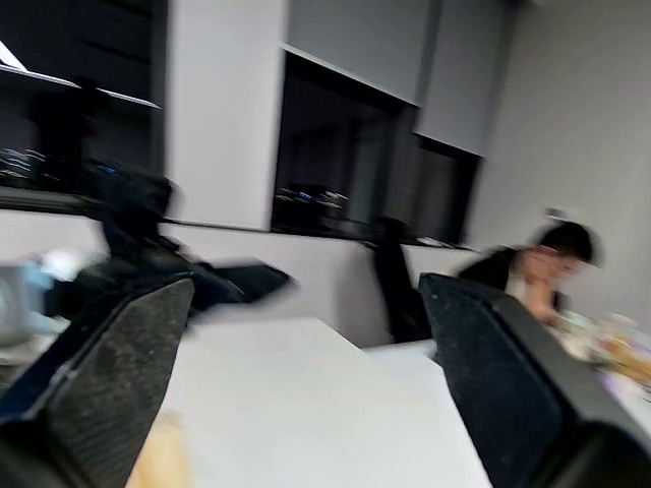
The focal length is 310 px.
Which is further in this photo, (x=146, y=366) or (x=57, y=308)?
(x=57, y=308)

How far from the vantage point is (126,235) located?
0.231 meters

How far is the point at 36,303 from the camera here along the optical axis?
0.232 meters

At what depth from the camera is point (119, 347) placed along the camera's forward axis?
0.211 ft

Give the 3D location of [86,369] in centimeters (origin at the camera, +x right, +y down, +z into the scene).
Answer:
(-4.2, 1.9, 5.6)

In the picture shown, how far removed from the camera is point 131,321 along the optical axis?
0.224 ft

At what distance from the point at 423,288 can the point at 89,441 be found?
0.296 ft

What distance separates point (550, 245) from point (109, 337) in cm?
127.6

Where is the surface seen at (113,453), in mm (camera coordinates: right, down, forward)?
(-41, 38, 61)

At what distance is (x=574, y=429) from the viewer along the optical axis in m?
0.048

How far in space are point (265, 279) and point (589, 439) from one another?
0.597 ft

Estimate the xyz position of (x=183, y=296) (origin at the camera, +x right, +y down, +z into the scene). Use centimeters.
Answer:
(-4.1, 1.0, 9.3)

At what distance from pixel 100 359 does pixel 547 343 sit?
87 millimetres

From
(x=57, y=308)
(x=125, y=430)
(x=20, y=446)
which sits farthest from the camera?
(x=57, y=308)

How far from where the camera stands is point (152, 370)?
75 millimetres

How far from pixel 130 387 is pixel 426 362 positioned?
87.8cm

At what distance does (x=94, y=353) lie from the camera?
57 mm

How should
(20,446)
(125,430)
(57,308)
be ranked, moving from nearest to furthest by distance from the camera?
(20,446) → (125,430) → (57,308)

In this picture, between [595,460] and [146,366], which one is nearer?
[595,460]

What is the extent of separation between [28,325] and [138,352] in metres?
0.248

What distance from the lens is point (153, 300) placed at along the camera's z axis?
0.077 meters

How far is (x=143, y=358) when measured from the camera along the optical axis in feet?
0.238

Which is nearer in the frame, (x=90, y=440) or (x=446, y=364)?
(x=90, y=440)
